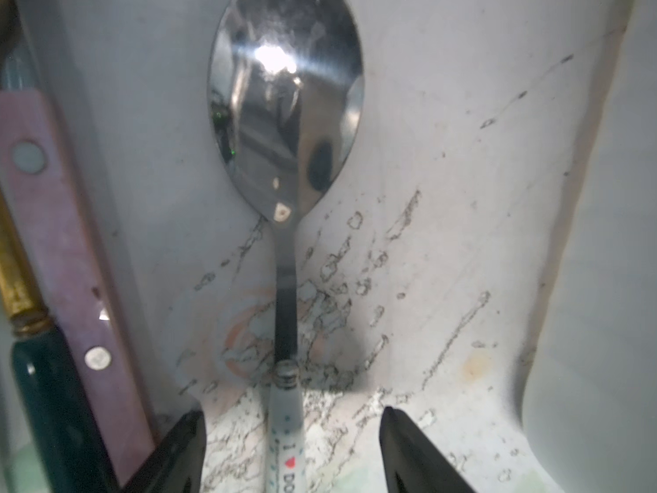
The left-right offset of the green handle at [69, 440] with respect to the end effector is 5 centimetres left.
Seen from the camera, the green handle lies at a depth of 7 centimetres.
